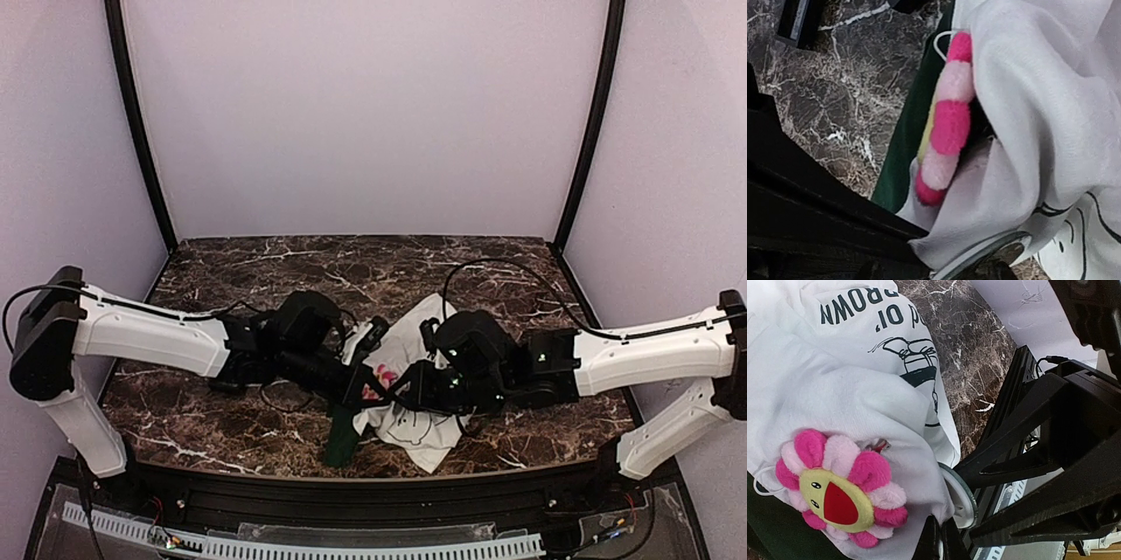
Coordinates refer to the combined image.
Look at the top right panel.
<question>How far is the surface at (886, 50) located from the round metal disc at (974, 270)? (in mm) No need to be exact.</question>
<answer>About 214 millimetres</answer>
<question>what's the gap in depth from the round metal disc at (974, 270) to the marble table at (835, 93)
(in mm) No need to be exact.</question>
<answer>About 214 millimetres</answer>
<question>Guess how far the surface at (1031, 61) is from the lens. (in mm) No need to be exact.</question>
<answer>About 88 millimetres</answer>
<question>What's the distance from my viewpoint to the surface at (808, 275)? (in mm) No need to be exact.</question>
<answer>About 117 millimetres</answer>
<question>farther from camera: the surface at (1003, 254) or the surface at (795, 126)?</question>
<answer>The surface at (795, 126)</answer>
